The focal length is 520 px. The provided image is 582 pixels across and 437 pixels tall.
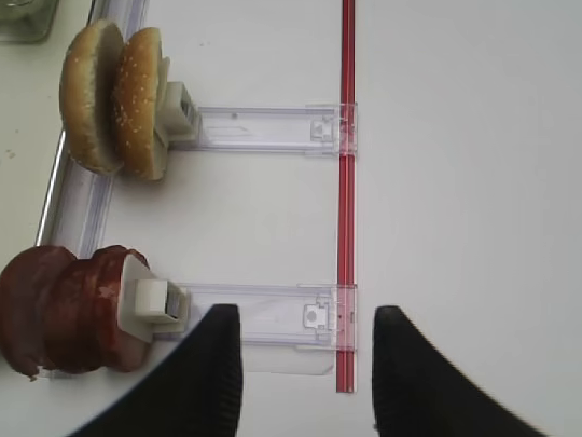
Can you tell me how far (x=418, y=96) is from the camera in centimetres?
36.8

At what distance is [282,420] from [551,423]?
14.7 cm

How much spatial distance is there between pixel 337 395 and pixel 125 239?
16.4 cm

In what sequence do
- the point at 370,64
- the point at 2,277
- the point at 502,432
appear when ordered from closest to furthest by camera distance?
the point at 502,432 → the point at 2,277 → the point at 370,64

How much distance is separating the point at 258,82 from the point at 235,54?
0.031 meters

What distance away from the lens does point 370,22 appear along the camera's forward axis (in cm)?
39.4

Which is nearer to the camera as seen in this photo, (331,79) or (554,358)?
(554,358)

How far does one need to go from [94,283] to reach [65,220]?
9.6cm

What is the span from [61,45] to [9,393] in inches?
9.68

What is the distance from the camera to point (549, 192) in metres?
0.337

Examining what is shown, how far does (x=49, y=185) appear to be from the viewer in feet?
1.104

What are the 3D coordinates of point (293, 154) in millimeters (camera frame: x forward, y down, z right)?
(357, -43, 2)

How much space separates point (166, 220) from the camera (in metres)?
0.345

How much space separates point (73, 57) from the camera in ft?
0.921

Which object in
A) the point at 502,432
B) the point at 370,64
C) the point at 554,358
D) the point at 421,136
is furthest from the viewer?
the point at 370,64

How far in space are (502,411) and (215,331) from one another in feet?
0.171

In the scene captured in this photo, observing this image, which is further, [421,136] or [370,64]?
[370,64]

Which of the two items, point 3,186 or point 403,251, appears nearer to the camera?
point 403,251

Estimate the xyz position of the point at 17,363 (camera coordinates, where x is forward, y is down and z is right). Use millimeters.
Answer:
(271, 72, -136)

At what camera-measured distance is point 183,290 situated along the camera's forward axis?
1.051 feet

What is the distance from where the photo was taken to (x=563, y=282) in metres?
0.316

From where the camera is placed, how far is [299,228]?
338 mm

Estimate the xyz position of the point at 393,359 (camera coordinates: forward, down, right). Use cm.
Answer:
(9.5, 2.5, 1.9)
